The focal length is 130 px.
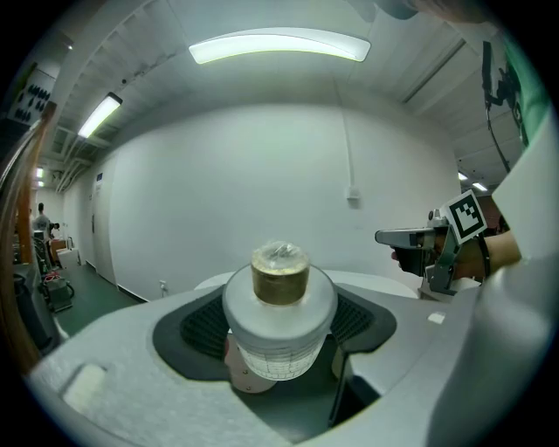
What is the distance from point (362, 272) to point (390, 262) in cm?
31.2

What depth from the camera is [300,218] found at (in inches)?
38.26

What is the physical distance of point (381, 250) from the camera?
37.25 inches

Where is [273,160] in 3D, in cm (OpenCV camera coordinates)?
(-4.8, -48.7, 97.6)

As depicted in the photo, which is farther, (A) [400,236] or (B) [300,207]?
(B) [300,207]

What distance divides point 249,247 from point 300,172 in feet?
2.30

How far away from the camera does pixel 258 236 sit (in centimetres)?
98.2

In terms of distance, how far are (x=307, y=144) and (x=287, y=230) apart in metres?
0.72

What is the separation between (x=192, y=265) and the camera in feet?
3.29

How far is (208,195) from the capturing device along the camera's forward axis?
3.259 feet

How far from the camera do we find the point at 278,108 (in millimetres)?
972

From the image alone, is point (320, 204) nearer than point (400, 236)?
No

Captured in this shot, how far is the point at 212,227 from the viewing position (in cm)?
99.3

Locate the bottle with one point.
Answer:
(279, 309)

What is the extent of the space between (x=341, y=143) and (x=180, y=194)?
146.5 cm

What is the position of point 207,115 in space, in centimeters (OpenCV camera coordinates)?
(-71.6, -105.4, 99.1)

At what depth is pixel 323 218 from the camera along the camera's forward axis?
96.5 cm
